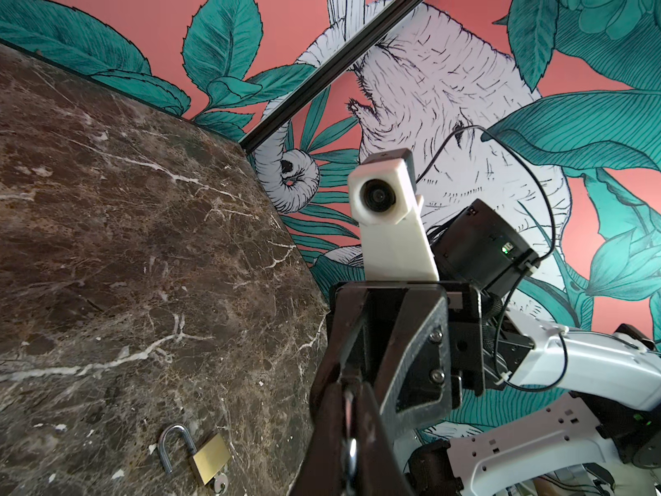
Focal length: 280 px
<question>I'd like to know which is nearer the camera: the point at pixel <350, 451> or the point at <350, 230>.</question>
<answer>point at pixel <350, 451></answer>
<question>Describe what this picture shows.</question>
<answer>A padlock lies on a brown marble-patterned surface near a black gripper and white robot arm parts with a camera, in front of a pink mural of teal leaves and a white animal.</answer>
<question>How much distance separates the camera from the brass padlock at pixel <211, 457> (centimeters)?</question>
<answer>28.7</answer>
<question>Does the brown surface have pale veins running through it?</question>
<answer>Yes, pale veins run through the brown surface.</answer>
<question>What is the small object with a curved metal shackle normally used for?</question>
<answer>It is a padlock, used to lock things such as doors, gates or boxes.</answer>
